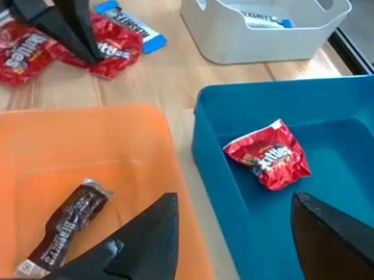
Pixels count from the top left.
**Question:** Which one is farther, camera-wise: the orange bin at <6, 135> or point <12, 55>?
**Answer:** Point <12, 55>

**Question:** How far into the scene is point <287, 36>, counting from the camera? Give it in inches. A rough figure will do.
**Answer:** Approximately 16 in

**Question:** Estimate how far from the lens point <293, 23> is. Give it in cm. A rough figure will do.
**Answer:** Approximately 51 cm

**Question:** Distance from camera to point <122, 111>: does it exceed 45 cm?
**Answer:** No

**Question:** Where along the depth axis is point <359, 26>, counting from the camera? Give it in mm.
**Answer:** Approximately 2300 mm

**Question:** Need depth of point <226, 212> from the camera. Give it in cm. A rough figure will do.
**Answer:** Approximately 27 cm

